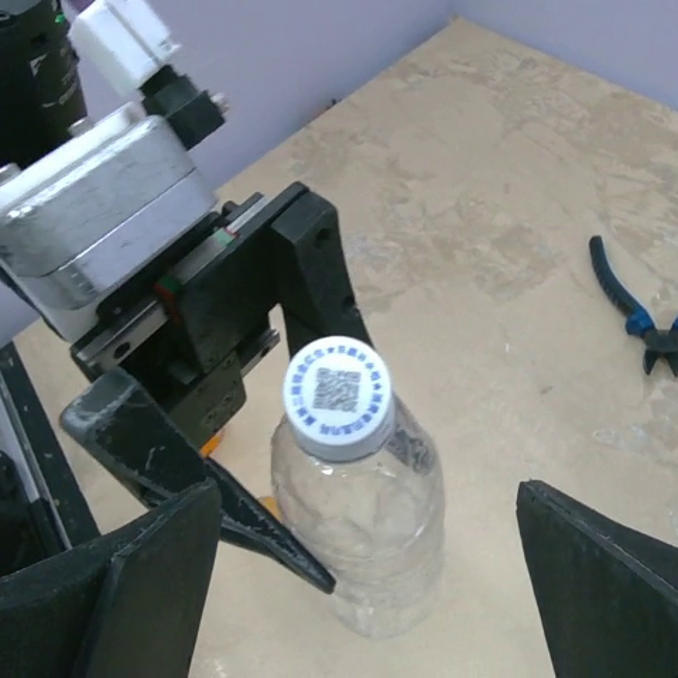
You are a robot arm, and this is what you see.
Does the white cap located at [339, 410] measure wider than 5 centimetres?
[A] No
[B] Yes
A
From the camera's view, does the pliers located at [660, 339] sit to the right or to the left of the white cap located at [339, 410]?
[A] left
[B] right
B
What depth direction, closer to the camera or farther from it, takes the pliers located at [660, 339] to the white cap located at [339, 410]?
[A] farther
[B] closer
B
